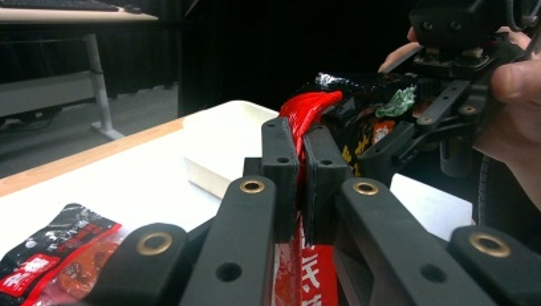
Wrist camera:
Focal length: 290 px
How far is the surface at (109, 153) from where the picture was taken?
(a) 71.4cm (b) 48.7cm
b
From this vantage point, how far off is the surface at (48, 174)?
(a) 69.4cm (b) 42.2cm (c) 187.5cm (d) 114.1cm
b
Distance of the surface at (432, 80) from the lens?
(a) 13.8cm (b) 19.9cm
b
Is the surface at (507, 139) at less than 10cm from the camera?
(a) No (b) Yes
a
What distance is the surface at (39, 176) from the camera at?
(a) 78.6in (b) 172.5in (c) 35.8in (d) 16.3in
d
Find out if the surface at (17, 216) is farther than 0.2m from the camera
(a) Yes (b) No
a
